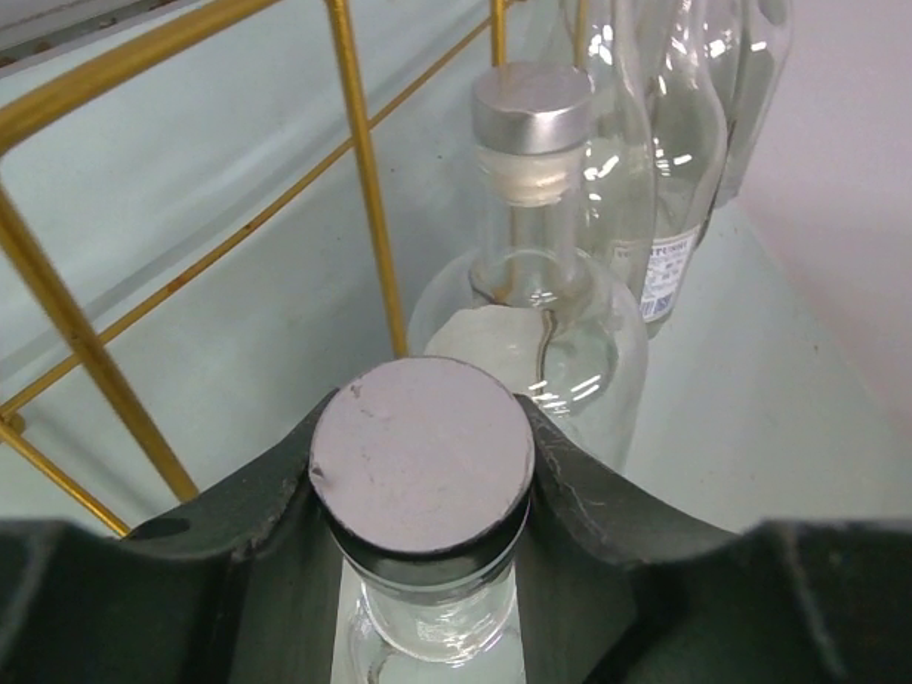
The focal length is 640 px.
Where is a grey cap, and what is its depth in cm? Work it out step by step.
Location: (532, 95)
Endpoints: (473, 108), (589, 108)
Size in pixels = 589 − 473 = 116 px
Real size ≈ 3.1 cm
Depth = focal length × real size ÷ size in pixels = 640 × 3.1 ÷ 116 = 17.1 cm
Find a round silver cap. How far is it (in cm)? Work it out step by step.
Location: (422, 440)
Endpoints: (382, 365), (472, 571)
Size in pixels = √((472 − 382)² + (571 − 365)²) = 225 px
Real size ≈ 3.6 cm
Depth = focal length × real size ÷ size in pixels = 640 × 3.6 ÷ 225 = 10.2 cm
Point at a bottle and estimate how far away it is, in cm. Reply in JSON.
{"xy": [527, 310], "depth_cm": 21.7}
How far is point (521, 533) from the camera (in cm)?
11.0
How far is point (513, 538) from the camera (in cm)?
10.3
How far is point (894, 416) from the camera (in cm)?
72.6
